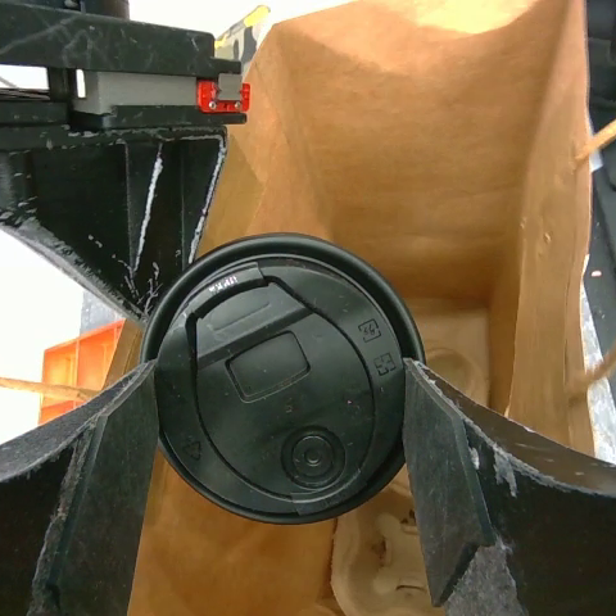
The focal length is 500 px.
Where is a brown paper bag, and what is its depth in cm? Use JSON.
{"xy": [413, 135], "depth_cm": 25.3}
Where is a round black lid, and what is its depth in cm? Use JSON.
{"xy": [279, 339], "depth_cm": 14.1}
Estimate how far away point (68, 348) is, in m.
0.750
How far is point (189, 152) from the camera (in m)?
0.154
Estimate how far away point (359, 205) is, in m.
0.313
